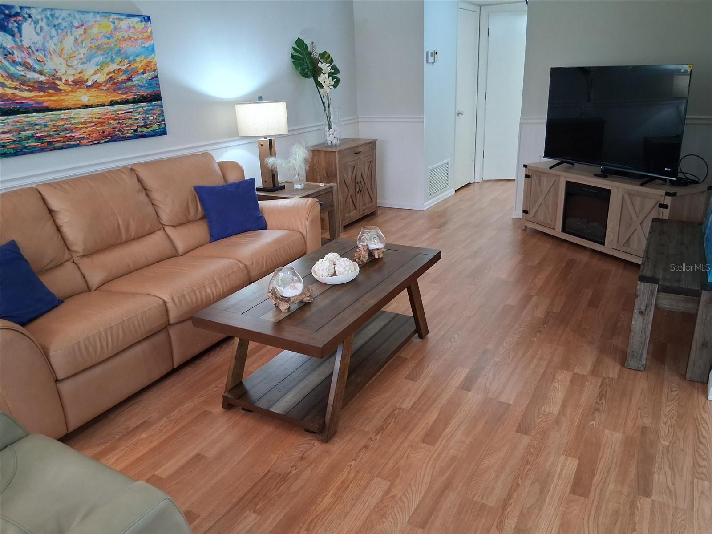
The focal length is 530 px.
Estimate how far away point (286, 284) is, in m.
2.24
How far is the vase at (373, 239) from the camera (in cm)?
287.9
